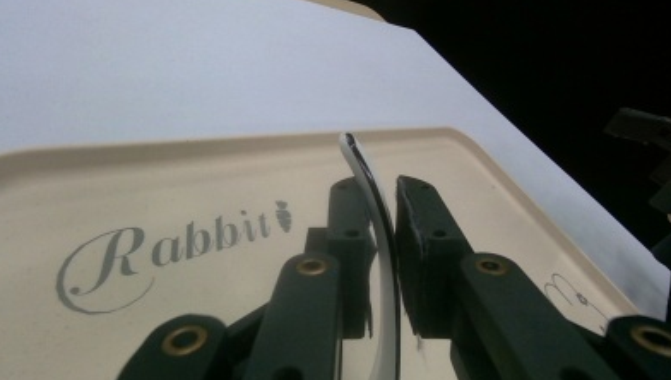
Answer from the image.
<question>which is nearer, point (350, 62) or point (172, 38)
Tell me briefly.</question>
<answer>Point (172, 38), by the look of it.</answer>
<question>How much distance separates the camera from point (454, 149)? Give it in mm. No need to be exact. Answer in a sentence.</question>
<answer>It's about 355 mm away.</answer>
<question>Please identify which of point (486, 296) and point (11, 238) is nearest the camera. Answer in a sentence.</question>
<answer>The closer one is point (486, 296).</answer>
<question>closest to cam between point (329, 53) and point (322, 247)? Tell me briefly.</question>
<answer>Point (322, 247).</answer>
